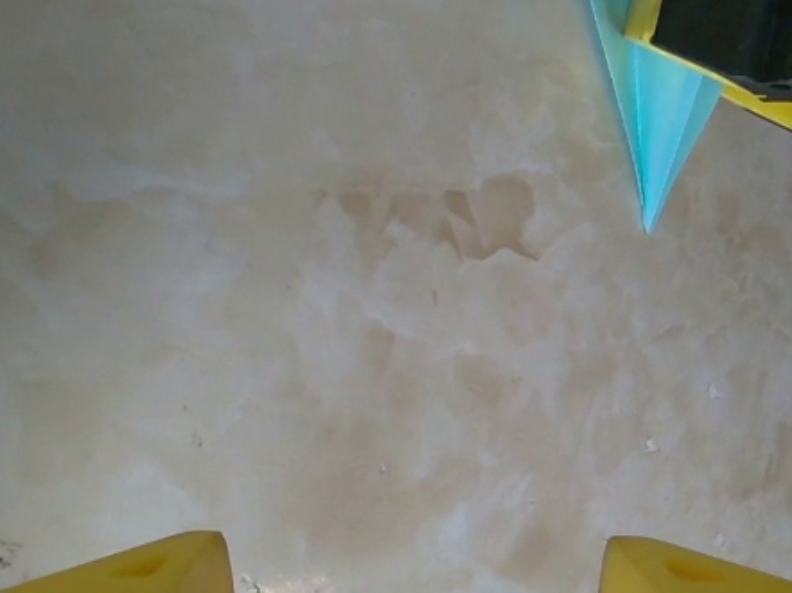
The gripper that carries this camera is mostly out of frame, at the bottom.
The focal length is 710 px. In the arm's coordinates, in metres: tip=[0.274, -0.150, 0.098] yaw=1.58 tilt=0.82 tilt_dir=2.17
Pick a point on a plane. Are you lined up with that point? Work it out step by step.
Plane: at (647, 108)
Spot straight below the gripper: (161, 452)
Offset right in the picture ≈ 0.174 m
Offset up in the picture ≈ 0.102 m
Picture right, in the arm's axes = (cos(yaw), sin(yaw)) = (cos(1.58), sin(1.58)) = (-0.009, 1.000)
Picture up, in the arm's axes = (-sin(yaw), cos(yaw)) = (-1.000, -0.009)
Move = offset right * picture right + offset up * picture up = 0.174 * (-0.009, 1.000) + 0.102 * (-1.000, -0.009) = (-0.104, 0.173) m
Target = tip + move = (0.274, -0.150) + (-0.104, 0.173) = (0.170, 0.023) m
Length of the move = sqrt((-0.104)^2 + 0.173^2) = 0.202 m
Lined up (within 0.02 m)? 0.202 >= 0.02, so no
